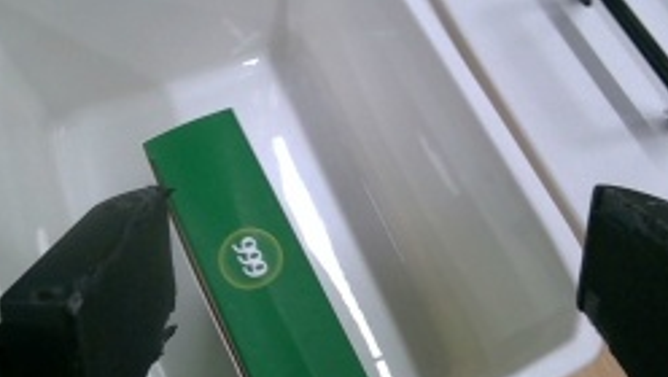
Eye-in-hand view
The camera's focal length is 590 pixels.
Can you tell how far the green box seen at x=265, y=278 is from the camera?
0.150 m
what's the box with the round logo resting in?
a glossy white bin or tray
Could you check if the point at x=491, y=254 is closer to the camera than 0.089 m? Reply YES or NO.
NO
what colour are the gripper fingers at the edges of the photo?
the gripper fingers are black.
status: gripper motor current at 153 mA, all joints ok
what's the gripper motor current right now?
153 mA
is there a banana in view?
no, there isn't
